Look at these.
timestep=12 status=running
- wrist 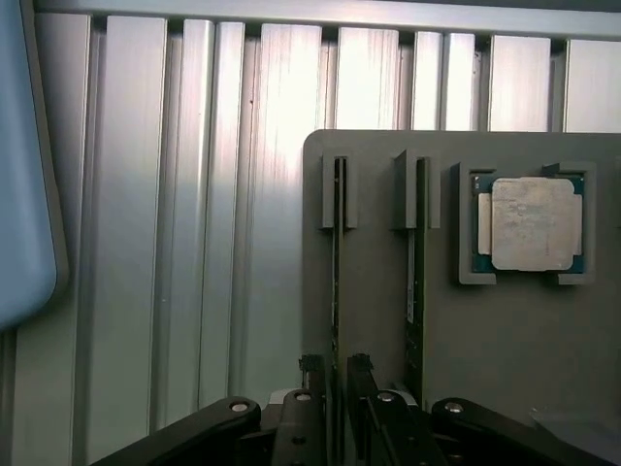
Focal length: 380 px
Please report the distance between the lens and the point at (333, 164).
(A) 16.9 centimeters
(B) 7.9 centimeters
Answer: (A) 16.9 centimeters
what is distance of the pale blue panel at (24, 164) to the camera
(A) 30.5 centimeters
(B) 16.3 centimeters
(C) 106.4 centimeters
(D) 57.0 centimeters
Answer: (B) 16.3 centimeters
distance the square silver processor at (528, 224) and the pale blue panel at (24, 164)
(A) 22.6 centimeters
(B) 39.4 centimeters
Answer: (A) 22.6 centimeters
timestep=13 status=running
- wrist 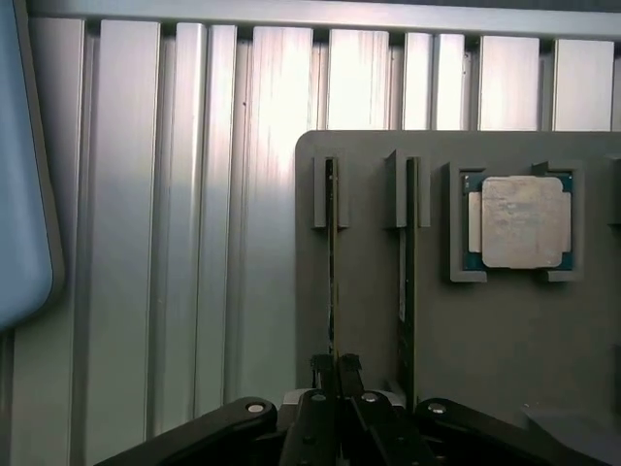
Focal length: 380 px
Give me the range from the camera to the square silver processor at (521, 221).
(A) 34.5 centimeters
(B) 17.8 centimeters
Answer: (B) 17.8 centimeters
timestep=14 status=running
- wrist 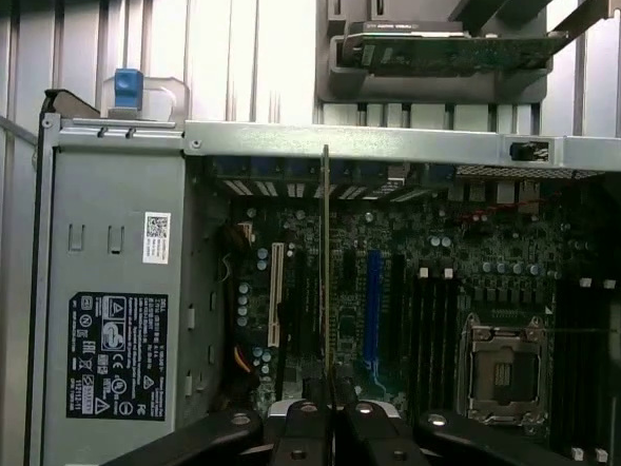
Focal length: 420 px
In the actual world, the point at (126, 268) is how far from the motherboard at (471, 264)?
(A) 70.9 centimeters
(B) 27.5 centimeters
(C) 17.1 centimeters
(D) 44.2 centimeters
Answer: (B) 27.5 centimeters
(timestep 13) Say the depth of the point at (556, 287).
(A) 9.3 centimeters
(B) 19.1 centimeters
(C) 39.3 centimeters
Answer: (B) 19.1 centimeters
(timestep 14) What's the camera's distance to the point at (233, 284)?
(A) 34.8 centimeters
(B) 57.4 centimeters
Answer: (A) 34.8 centimeters
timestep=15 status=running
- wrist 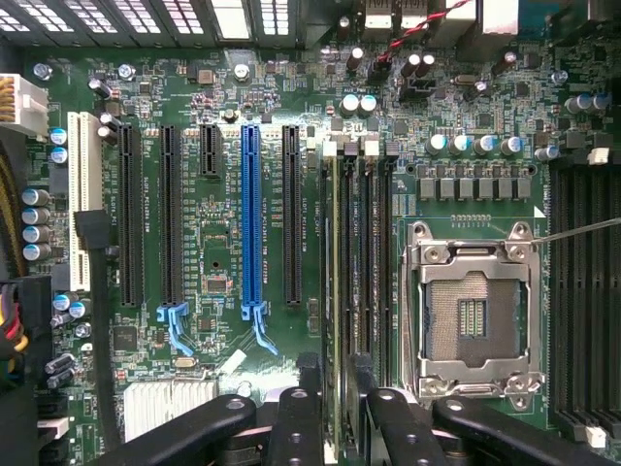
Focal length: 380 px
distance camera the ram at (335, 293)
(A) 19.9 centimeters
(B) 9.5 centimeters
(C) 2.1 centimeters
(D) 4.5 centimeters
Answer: (A) 19.9 centimeters
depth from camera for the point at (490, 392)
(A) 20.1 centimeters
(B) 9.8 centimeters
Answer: (A) 20.1 centimeters
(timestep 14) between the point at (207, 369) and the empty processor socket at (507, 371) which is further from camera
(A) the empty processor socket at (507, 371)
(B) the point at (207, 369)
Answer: (A) the empty processor socket at (507, 371)
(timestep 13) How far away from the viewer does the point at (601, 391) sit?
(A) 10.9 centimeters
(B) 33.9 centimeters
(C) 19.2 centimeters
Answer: (C) 19.2 centimeters
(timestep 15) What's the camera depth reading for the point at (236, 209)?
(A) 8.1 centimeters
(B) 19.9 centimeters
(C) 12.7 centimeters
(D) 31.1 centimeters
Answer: (B) 19.9 centimeters
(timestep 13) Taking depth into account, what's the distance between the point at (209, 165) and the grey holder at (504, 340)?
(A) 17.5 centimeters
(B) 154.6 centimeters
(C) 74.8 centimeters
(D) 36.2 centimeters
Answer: (A) 17.5 centimeters
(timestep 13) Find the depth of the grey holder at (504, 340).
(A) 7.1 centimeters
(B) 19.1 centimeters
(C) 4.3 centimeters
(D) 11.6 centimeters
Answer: (B) 19.1 centimeters
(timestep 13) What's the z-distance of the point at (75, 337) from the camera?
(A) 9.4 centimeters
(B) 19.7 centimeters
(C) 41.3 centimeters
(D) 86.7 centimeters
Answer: (B) 19.7 centimeters
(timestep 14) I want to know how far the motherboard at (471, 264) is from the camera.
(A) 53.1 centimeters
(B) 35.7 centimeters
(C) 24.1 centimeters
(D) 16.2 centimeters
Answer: (B) 35.7 centimeters
